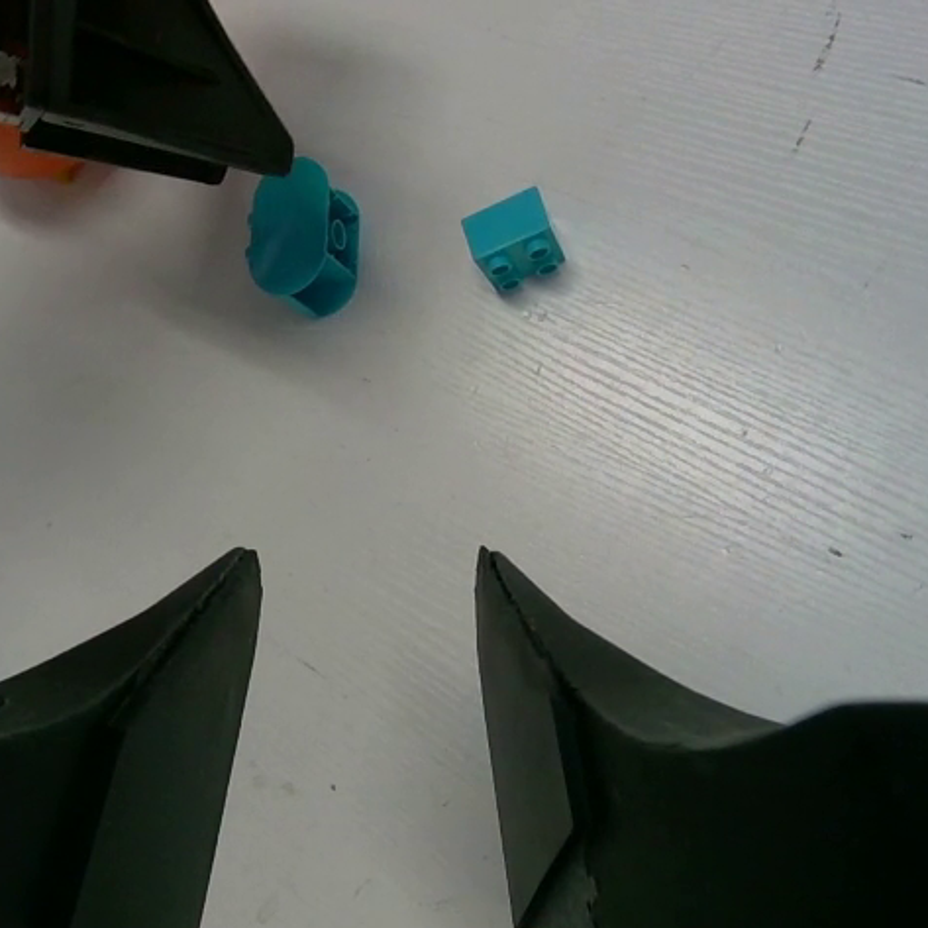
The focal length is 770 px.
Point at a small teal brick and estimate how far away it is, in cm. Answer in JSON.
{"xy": [513, 246], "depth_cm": 29.3}
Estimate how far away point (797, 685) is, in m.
0.262
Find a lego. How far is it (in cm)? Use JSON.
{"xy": [305, 224], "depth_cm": 32.8}
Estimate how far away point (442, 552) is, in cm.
31.9
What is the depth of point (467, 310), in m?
0.329
